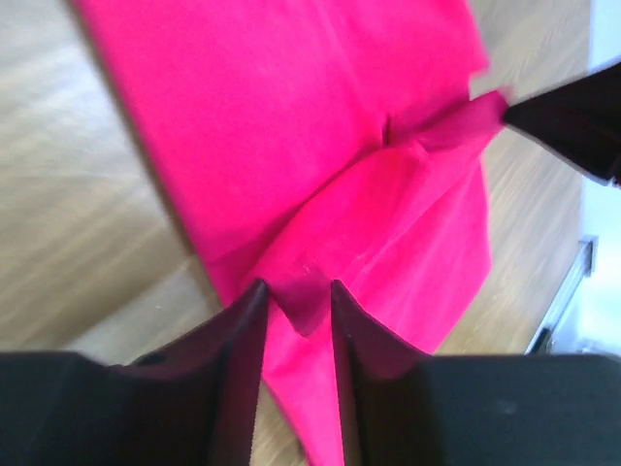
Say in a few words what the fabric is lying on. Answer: A wooden-looking surface
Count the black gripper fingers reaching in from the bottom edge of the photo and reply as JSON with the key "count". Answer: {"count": 2}
How far is the cloth at (296, 287) in front of your fingers, counting only the gripper's forward direction? Answer: 0.006 m.
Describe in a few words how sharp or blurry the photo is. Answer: Somewhat blurry overall
